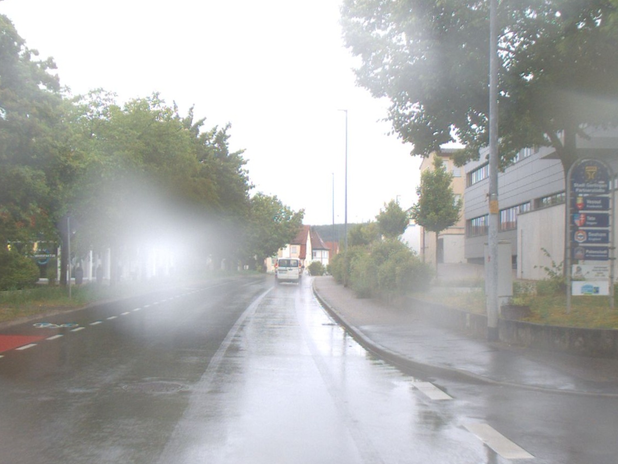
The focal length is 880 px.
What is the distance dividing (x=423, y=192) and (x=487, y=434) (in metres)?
30.5

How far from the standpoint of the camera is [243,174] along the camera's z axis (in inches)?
2555

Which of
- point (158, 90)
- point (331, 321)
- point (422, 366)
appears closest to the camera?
point (422, 366)

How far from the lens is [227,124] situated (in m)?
62.5

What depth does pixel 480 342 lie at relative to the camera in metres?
15.1

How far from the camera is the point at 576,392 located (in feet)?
34.1

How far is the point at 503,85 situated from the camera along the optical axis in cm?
1807

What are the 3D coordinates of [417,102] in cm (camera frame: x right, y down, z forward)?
(217, -247, 1781)

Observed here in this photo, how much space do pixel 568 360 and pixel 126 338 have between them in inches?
1265

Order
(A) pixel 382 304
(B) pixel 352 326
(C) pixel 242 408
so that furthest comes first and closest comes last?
(A) pixel 382 304, (B) pixel 352 326, (C) pixel 242 408

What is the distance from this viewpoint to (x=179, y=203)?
122 ft

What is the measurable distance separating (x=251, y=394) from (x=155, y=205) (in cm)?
2596

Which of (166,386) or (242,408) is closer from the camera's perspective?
(242,408)

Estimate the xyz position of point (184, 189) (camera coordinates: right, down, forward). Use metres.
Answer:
(-5.29, -1.71, 37.24)

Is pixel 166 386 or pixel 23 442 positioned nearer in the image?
pixel 23 442

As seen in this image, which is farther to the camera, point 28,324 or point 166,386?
point 28,324

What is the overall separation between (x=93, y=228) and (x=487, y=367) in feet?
78.4

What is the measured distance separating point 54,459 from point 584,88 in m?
14.2

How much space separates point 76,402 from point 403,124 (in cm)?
1127

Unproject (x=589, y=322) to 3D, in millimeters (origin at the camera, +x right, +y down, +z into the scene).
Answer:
(4217, 1306, 13402)

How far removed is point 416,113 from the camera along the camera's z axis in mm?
18908

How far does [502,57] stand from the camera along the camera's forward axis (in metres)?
18.3

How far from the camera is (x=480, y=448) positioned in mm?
7505
